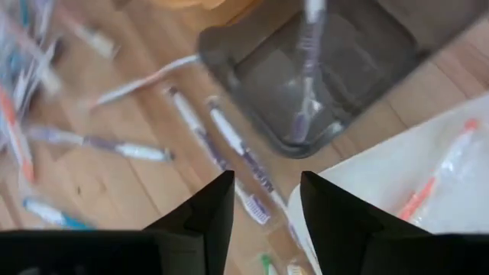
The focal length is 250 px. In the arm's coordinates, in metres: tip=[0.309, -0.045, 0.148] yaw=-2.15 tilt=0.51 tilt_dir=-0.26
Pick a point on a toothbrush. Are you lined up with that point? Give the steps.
Toothbrush: at (40, 133)
Where the gripper would land: (280, 174)
Error right in the image ≈ -0.307 m
Error up in the image ≈ 0.049 m
Image right, in the arm's axes = (cos(yaw), sin(yaw)) = (cos(-2.15), sin(-2.15)) = (-0.547, -0.837)
Image up, in the arm's axes = (-sin(yaw), cos(yaw)) = (0.837, -0.547)
Move = error right × image right + error up × image up = -0.307 × (-0.547, -0.837) + 0.049 × (0.837, -0.547) = (0.209, 0.230) m
Goal = tip + move = (0.309, -0.045) + (0.209, 0.230) = (0.518, 0.185) m
Distance to move = √(0.209² + 0.230²) = 0.311 m
Lined up (within 0.02 m)? 0.311 ≥ 0.02, so no
